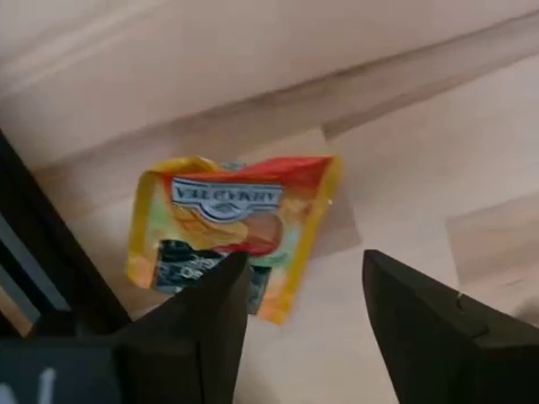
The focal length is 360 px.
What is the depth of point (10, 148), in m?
0.123
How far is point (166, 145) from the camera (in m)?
0.121
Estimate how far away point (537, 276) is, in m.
0.133
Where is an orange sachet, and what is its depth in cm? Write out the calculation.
Location: (230, 229)
Endpoints: (134, 195), (313, 242)
Span in the image = sqrt((313 - 134)**2 + (242 - 195)**2) = 185 px
True span ~ 6.3 cm
Distance from the camera = focal length * true span / span in the image = 360 * 6.3 / 185 = 12.3 cm
